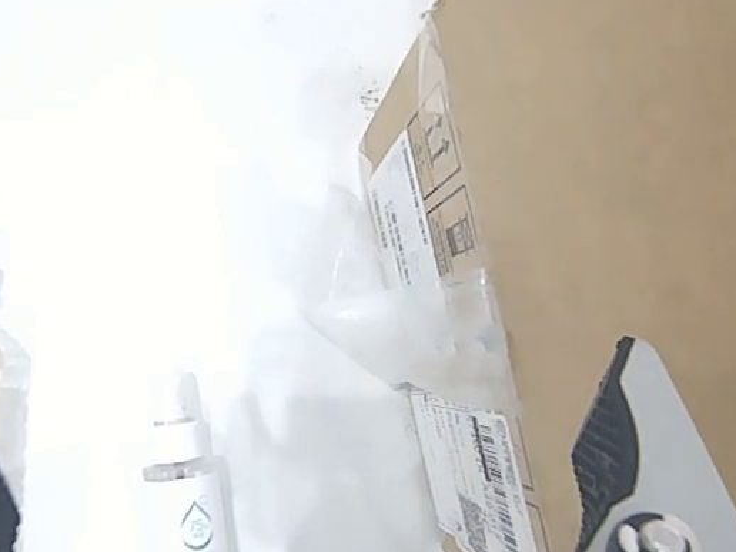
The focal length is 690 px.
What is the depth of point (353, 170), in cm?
39.3
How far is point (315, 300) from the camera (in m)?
0.387
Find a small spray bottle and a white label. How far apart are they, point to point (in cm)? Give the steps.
Small spray bottle: pixel (188, 538), depth ≈ 33.5 cm
White label: pixel (468, 448), depth ≈ 28.8 cm
Difference across the image ≈ 13.6 cm
Depth difference = 33.5 - 28.8 = 4.7 cm
Total distance = √(difference across the image² + depth difference²) = √(13.6² + 4.7²) = 14.4 cm
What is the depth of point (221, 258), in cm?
38.4
